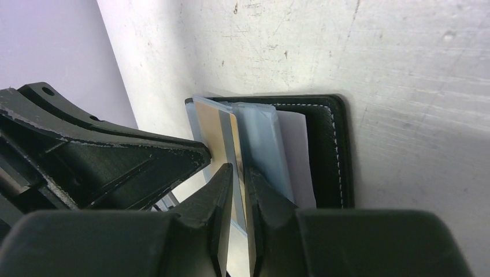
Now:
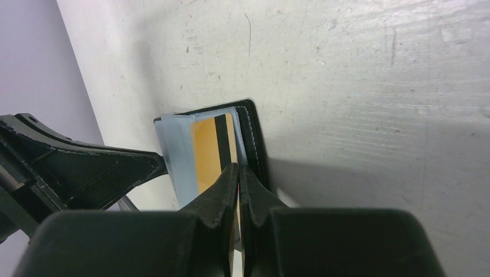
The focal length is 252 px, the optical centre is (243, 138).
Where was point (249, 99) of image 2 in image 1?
[340, 94]
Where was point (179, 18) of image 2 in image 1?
out of view
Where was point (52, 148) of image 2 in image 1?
[63, 138]
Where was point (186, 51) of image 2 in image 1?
[234, 11]
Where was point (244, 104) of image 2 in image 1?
[326, 103]
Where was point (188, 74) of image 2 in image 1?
[234, 45]
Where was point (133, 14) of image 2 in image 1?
out of view
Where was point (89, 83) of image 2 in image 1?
[117, 49]
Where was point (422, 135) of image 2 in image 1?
out of view
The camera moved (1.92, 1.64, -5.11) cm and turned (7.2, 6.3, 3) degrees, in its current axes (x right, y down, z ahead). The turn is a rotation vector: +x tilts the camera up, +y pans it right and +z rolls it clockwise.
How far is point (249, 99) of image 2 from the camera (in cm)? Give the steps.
Same point in image 1: (340, 94)
Lens distortion: small
Corrected for the turn = (340, 94) rotated by (-7.2, -6.3, -3) degrees = (307, 123)
Disparity in x = 307 - 249 = 58 px
Pixels from centre = 307 - 243 = 64 px
Depth = (focal length × move right - pixels from centre × move ahead) / disparity = (252 × 1.92 - 64 × (-5.11)) / 58 = (483.84 - (-327.04)) / 58 = 810.88 / 58 = 14.0 cm
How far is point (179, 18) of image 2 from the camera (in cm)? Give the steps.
Same point in image 1: out of view, so can't triangulate
Depth ≈ 17.0 cm
